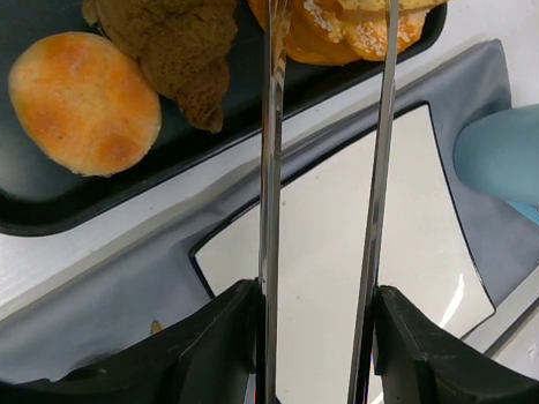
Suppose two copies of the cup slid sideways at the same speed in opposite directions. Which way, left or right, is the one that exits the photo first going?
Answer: right
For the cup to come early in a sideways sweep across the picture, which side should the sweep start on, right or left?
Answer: right
